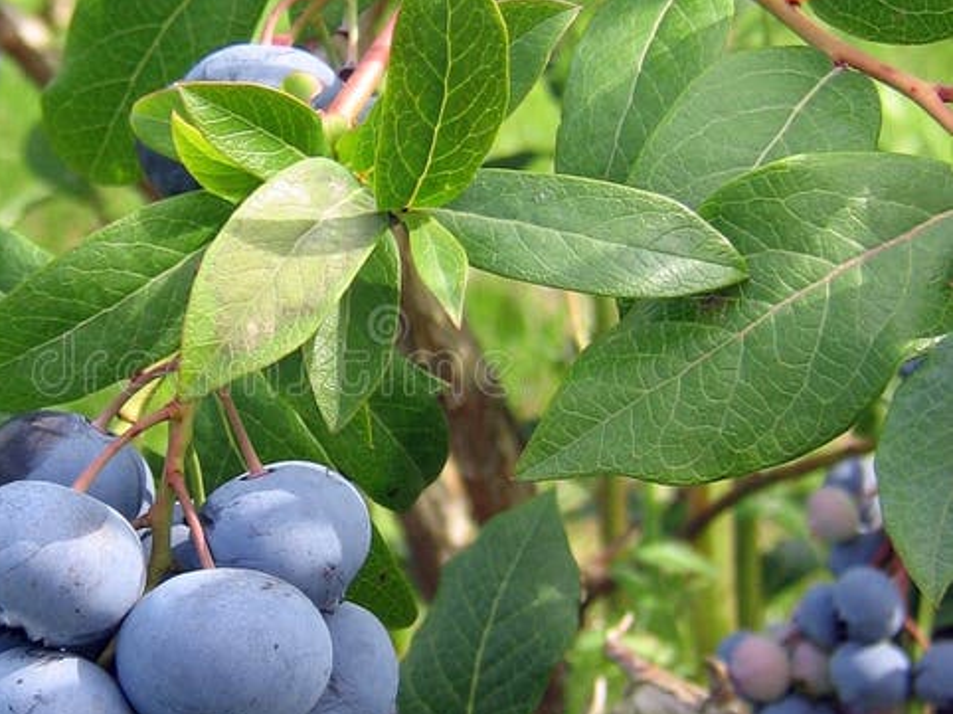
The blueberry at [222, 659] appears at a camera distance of 204 millimetres.
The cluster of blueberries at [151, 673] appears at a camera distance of 208 millimetres.
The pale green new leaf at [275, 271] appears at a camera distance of 206 millimetres.
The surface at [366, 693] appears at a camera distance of 224 millimetres.
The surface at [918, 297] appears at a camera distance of 229 millimetres.
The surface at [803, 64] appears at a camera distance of 247 millimetres.
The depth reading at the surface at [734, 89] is 243 millimetres.
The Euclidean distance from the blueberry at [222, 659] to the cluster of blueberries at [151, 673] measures 7 millimetres.
